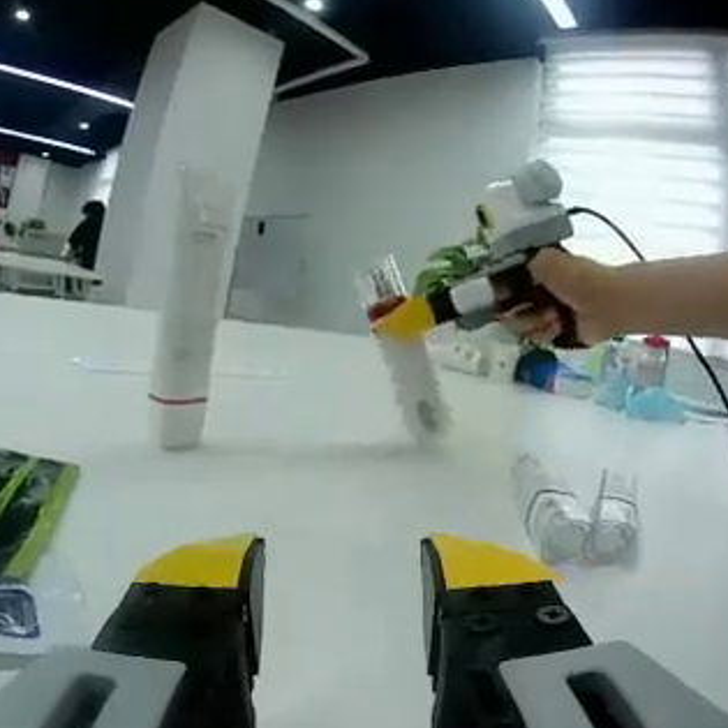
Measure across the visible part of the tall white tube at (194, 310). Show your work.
Physical size ~ 3.7 cm
Endpoints: (163, 306), (220, 314)
Apparent size = sqrt((220 - 163)**2 + (314 - 306)**2) = 58 px
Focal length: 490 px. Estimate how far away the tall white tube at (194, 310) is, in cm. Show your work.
Distance = focal length * physical size / apparent size = 490 * 3.7 / 58 = 31.3 cm
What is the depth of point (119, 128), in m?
4.960
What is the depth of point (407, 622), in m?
0.158
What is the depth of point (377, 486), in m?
0.303
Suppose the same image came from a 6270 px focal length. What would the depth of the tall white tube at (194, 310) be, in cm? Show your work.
Distance = focal length * physical size / apparent size = 6270 * 3.7 / 58 = 400.0 cm
